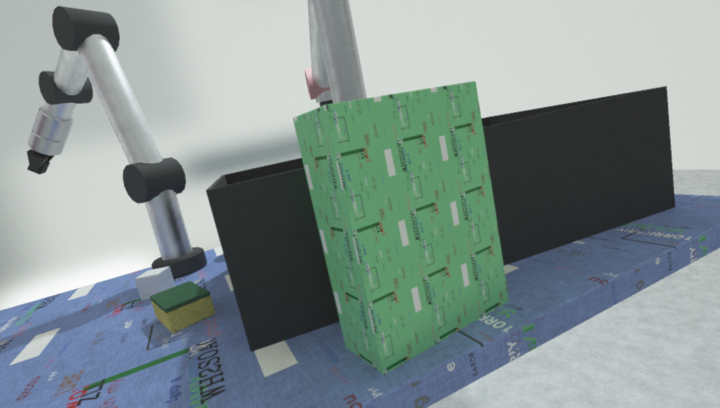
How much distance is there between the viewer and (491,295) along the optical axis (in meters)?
0.380

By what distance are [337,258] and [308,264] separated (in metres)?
0.086

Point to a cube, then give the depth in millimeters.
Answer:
(154, 282), 643 millimeters

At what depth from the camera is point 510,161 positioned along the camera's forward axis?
471mm

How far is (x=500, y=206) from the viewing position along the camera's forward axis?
1.552 ft

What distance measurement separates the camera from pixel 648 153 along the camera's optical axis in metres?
0.534

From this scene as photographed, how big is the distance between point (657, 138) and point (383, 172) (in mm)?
453

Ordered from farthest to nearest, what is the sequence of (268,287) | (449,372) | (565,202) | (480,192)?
(565,202) > (268,287) > (480,192) > (449,372)

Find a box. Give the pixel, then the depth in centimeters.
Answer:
(404, 218), 32.1 centimeters

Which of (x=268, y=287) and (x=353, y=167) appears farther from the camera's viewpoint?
(x=268, y=287)

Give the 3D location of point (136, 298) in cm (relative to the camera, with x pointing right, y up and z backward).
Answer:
(-38.0, -16.1, -66.9)

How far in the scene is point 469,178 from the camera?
35.8 centimetres

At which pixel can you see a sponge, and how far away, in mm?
(182, 306), 497 mm

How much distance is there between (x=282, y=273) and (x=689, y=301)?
90.03 inches

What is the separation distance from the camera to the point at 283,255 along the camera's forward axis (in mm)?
402

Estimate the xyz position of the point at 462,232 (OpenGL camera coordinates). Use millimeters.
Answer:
(92, -26, -356)

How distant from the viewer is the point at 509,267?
475 mm

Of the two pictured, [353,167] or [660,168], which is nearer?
[353,167]

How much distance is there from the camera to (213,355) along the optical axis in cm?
41.1

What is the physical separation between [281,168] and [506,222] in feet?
1.505
